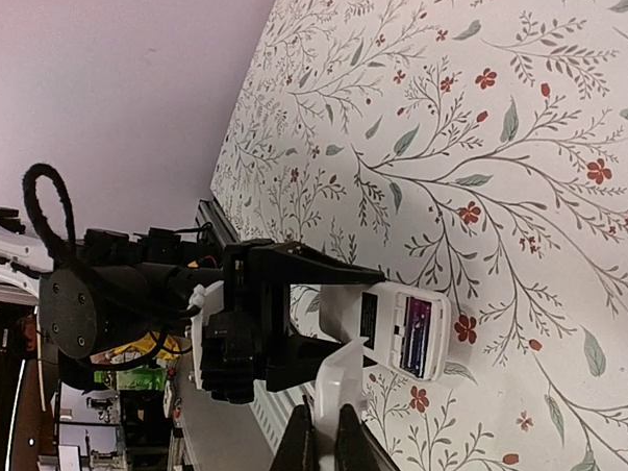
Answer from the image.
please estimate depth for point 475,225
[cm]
20.9 centimeters
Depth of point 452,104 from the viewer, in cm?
23.4 centimeters
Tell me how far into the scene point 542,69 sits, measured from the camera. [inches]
6.8 inches
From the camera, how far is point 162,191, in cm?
73.8 centimeters
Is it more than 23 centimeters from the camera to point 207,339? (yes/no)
no
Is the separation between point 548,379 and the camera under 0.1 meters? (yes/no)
no
